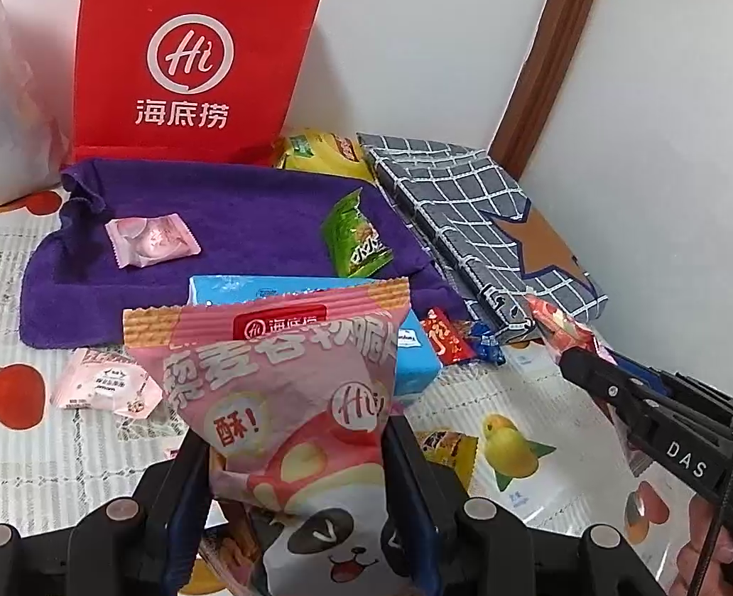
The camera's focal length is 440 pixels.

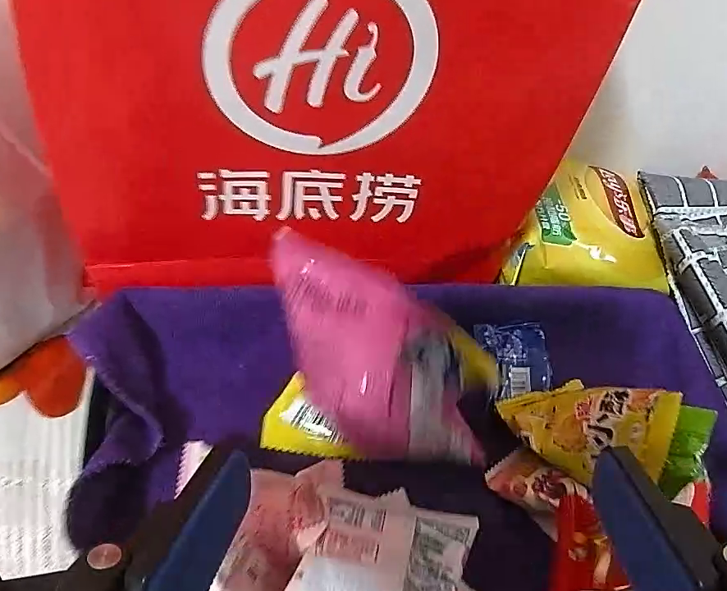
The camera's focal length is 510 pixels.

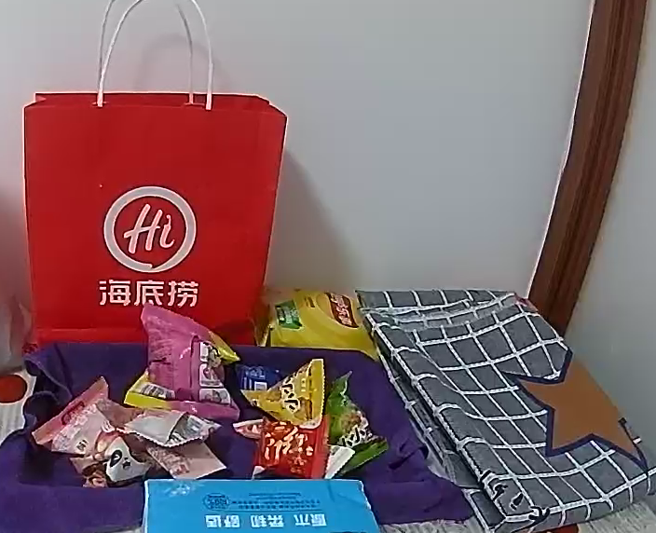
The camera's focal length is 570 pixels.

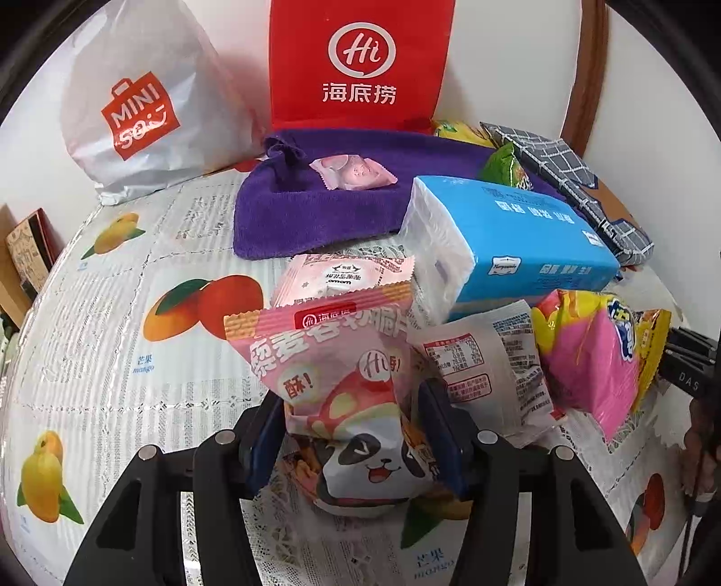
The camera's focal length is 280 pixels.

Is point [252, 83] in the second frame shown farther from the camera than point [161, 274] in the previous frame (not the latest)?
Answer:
no
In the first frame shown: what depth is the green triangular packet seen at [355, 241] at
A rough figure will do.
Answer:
40 centimetres
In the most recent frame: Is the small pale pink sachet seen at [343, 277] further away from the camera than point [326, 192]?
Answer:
no
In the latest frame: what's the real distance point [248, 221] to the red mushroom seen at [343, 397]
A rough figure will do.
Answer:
14 centimetres
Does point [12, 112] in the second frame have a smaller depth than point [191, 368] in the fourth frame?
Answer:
no
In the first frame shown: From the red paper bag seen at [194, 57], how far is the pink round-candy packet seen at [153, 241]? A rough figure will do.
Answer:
19 centimetres
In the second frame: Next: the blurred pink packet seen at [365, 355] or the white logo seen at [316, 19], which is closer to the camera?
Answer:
the white logo
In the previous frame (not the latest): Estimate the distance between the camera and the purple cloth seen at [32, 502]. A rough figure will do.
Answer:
33 centimetres
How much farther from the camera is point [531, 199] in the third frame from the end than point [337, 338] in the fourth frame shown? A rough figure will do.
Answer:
14 centimetres
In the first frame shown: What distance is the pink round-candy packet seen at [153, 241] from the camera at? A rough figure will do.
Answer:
33 centimetres
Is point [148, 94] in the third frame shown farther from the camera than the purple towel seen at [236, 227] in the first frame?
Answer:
yes
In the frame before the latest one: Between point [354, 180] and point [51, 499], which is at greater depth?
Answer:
point [354, 180]
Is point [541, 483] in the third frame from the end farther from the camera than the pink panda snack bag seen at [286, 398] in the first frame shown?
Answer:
yes
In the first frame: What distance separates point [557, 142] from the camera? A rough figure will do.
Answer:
70 centimetres
